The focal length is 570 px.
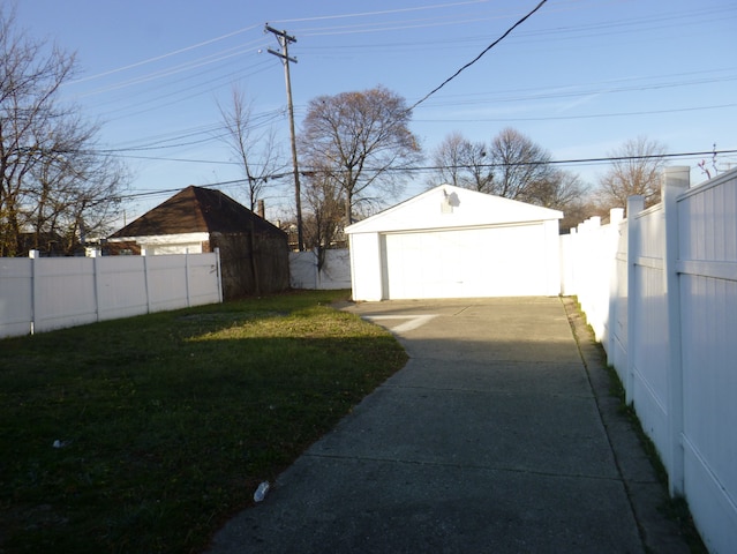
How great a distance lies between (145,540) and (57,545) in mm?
465

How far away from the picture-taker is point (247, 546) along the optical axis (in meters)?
3.30

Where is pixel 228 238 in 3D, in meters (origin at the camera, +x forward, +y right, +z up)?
(22.38, -5.50, 1.52)

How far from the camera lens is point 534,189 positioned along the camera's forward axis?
4789 centimetres

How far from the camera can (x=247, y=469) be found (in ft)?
14.1

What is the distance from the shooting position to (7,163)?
1621 centimetres

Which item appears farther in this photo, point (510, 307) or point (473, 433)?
point (510, 307)

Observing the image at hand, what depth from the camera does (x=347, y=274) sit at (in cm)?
2592

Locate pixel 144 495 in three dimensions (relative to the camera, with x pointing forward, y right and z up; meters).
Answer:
(3.77, -1.48, -1.45)

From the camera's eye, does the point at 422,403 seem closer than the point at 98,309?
Yes

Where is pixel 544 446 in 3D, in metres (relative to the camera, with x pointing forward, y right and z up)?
(4.82, 1.50, -1.43)

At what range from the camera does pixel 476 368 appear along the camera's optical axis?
7749mm

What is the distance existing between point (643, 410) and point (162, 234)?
20678 mm

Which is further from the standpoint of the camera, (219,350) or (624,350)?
(219,350)

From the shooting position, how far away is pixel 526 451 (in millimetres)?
4690

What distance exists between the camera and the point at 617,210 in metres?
6.82

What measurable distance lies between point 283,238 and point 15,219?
1201 centimetres

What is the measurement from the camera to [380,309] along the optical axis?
53.7ft

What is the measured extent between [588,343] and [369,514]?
22.3 ft

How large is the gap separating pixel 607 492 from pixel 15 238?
1784cm

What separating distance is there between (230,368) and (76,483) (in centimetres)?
366

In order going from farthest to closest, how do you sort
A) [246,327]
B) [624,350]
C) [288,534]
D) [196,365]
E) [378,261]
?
[378,261] → [246,327] → [196,365] → [624,350] → [288,534]

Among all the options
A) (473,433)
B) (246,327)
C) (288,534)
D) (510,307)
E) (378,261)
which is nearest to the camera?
(288,534)
